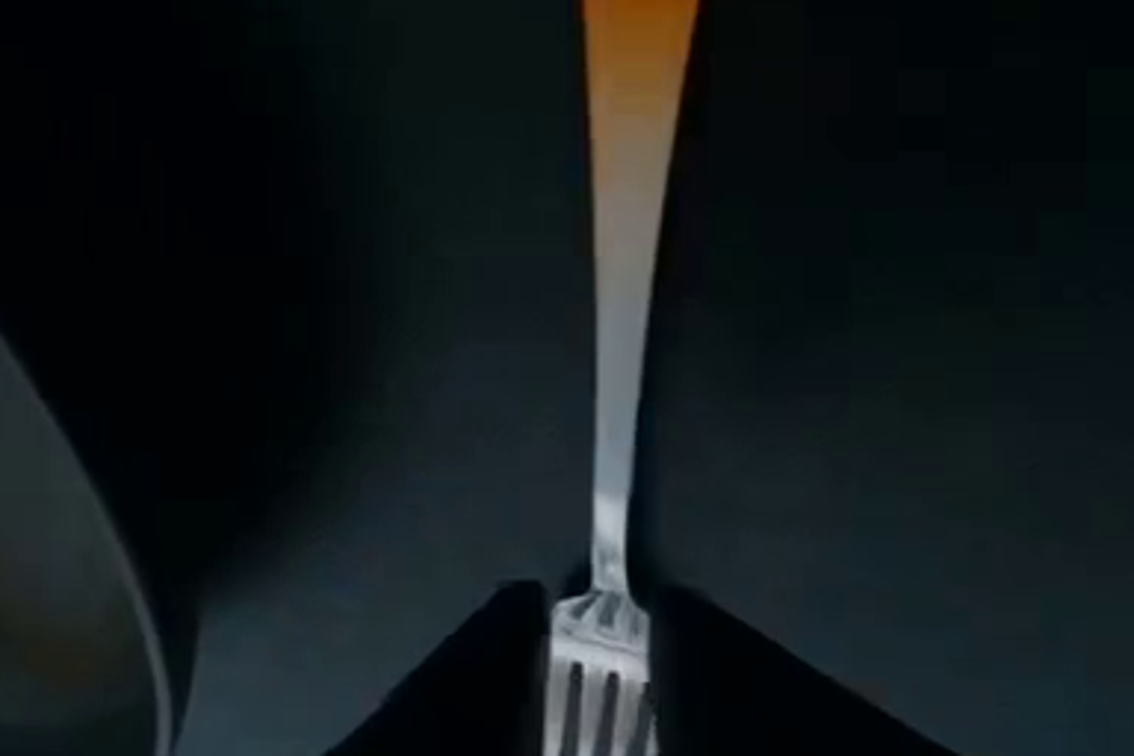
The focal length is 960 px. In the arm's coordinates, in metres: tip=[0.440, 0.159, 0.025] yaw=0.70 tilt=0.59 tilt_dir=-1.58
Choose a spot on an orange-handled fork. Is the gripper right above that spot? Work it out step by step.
Orange-handled fork: pixel (615, 459)
Spot straight below the gripper: (687, 473)
Error right in the picture ≈ -0.009 m
Error up in the picture ≈ 0.001 m
Picture right, in the arm's axes = (cos(yaw), sin(yaw)) = (cos(0.70), sin(0.70)) = (0.765, 0.644)
Picture up, in the arm's axes = (-sin(yaw), cos(yaw)) = (-0.644, 0.765)
Move = error right × picture right + error up × picture up = -0.009 × (0.765, 0.644) + 0.001 × (-0.644, 0.765) = (-0.008, -0.005) m
Target = tip + move = (0.440, 0.159) + (-0.008, -0.005) = (0.432, 0.154) m
Length of the move = √((-0.008)² + (-0.005)²) = 0.009 m
Lined up (within 0.02 m)? 0.009 < 0.02, so yes
